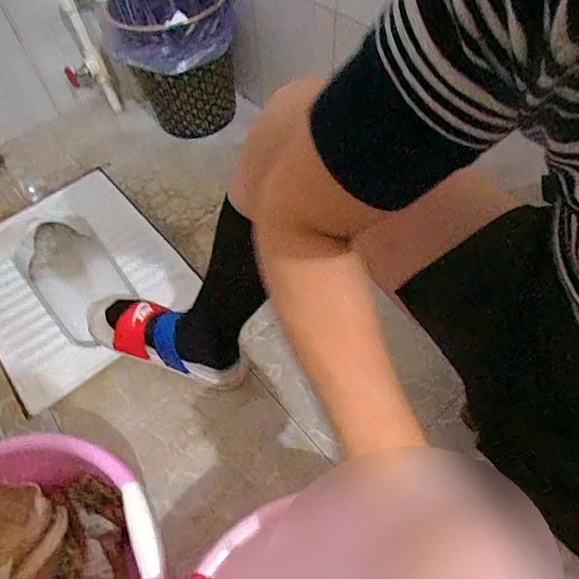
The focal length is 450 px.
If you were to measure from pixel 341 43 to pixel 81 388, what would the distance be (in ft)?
2.42

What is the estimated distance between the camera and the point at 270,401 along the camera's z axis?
2.328 ft

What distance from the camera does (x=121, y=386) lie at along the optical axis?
2.402 feet

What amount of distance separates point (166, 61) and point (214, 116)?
0.20 m

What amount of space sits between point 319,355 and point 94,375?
558mm

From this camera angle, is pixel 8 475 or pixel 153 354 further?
pixel 153 354

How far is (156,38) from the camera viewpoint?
2.589 ft

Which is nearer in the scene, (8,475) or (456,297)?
(456,297)

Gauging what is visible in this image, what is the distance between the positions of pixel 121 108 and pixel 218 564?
3.544 feet

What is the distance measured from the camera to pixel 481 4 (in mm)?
183

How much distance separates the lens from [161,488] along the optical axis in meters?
0.64

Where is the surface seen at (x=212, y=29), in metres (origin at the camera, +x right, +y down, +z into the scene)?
(-0.148, -0.496, 0.844)

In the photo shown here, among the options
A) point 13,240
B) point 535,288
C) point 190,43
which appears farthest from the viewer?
point 13,240

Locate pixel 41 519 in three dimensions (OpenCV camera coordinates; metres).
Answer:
(-0.309, 0.287, 0.542)

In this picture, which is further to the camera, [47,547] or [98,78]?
[98,78]

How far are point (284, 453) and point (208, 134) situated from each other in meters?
0.74

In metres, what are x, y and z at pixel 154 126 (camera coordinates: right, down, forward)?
(-0.323, -0.389, 1.052)

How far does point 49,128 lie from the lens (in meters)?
1.01

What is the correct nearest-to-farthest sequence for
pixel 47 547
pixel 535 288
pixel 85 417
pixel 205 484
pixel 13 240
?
pixel 535 288
pixel 47 547
pixel 205 484
pixel 85 417
pixel 13 240

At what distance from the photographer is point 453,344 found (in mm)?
470

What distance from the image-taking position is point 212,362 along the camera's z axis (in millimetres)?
698

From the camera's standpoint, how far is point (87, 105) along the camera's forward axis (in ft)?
3.86

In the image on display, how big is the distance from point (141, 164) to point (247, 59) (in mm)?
332
